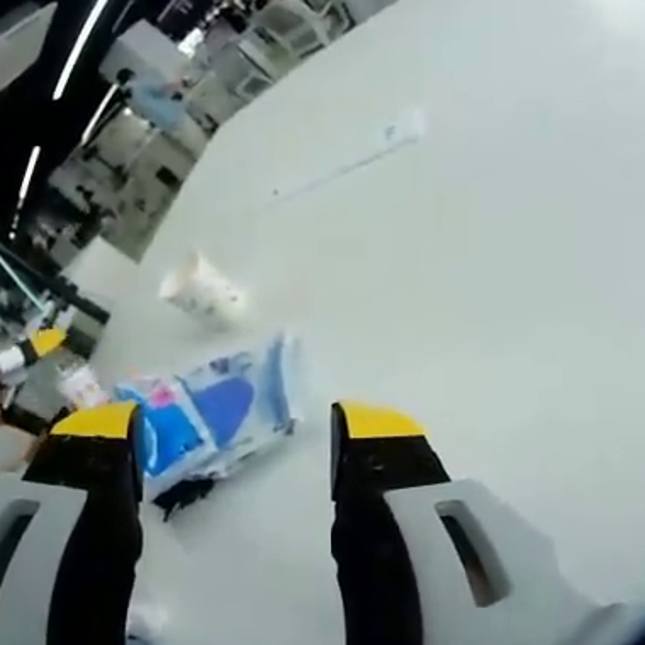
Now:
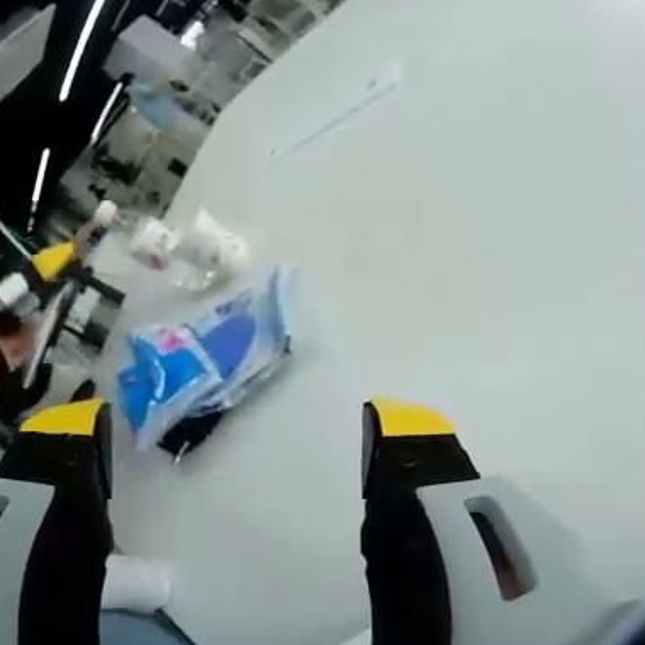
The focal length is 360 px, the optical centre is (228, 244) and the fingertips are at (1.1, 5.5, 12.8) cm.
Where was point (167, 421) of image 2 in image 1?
[161, 489]
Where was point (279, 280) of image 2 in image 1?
[281, 352]
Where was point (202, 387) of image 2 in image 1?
[197, 457]
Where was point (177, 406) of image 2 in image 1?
[171, 476]
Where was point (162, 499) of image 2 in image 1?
[157, 555]
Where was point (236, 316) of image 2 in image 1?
[233, 378]
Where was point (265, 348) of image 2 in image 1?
[265, 423]
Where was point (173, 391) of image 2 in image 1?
[167, 463]
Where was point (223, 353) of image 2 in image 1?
[219, 420]
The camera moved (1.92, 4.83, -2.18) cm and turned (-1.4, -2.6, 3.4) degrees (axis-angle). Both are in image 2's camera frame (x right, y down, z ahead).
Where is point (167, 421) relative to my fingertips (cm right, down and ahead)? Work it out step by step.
In image 1: (161, 489)
Lens distortion: too large to triangulate
Depth by eye ≈ 26.7 cm
Right of the camera ≈ -5.1 cm
Down from the camera ≈ 14.5 cm
From the fingertips = (right, down, depth) - fingertips = (-5.1, 14.5, 26.7) - (1.1, 5.5, 12.8) = (-6.2, 9.0, 13.9) cm
Would the fingertips close on that exact spot? no
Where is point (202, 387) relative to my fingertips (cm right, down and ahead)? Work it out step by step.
In image 1: (197, 457)
Lens distortion: too large to triangulate
Depth by eye ≈ 27.7 cm
Right of the camera ≈ -2.1 cm
Down from the camera ≈ 11.7 cm
From the fingertips = (right, down, depth) - fingertips = (-2.1, 11.7, 27.7) - (1.1, 5.5, 12.8) = (-3.2, 6.2, 14.9) cm
Would the fingertips close on that exact spot? no
